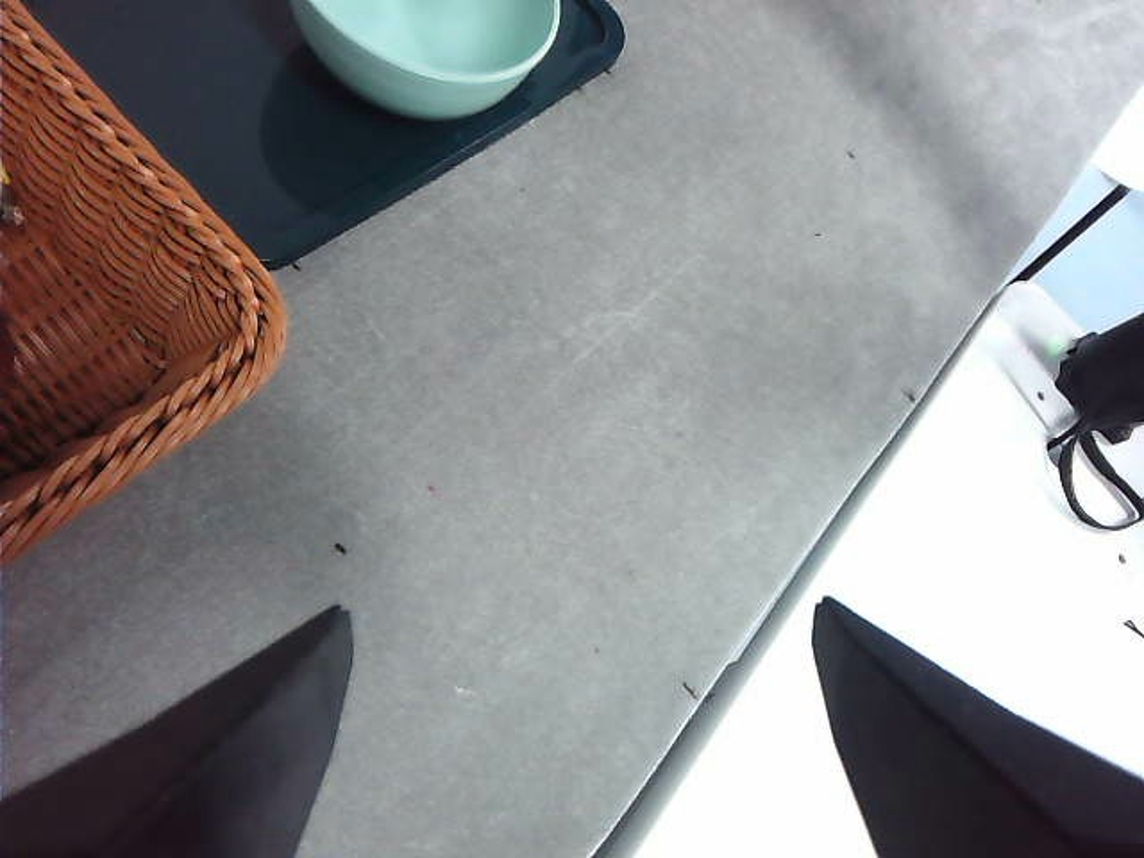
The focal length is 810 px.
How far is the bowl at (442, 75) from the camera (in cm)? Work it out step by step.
Physical size ≈ 9.3 cm
Edges: (320, 59), (540, 59)
Size in the image = 540 - 320 = 220 px
Distance from the camera = focal length · physical size / size in the image = 810 · 9.3 / 220 = 34.2 cm
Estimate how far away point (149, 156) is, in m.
0.271
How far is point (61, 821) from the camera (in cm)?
7.1
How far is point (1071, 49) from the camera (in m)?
0.649
